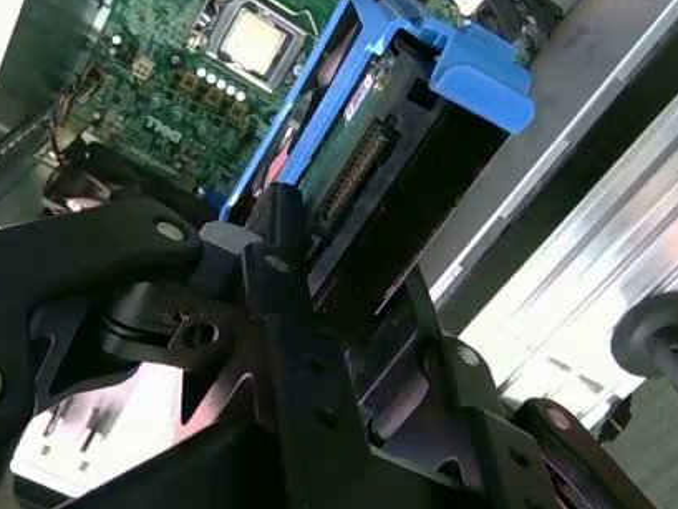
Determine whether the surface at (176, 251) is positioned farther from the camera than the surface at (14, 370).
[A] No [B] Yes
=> [B] Yes
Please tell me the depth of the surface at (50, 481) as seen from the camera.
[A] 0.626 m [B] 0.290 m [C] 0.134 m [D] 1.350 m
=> [A] 0.626 m
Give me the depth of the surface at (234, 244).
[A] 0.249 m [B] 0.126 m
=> [B] 0.126 m
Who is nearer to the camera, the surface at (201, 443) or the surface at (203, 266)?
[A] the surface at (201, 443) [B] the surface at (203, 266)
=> [A] the surface at (201, 443)
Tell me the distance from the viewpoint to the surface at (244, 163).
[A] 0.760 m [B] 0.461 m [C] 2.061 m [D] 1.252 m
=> [B] 0.461 m
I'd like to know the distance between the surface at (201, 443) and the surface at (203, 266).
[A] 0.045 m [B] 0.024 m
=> [A] 0.045 m
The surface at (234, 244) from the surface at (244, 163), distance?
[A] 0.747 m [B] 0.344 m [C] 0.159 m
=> [B] 0.344 m
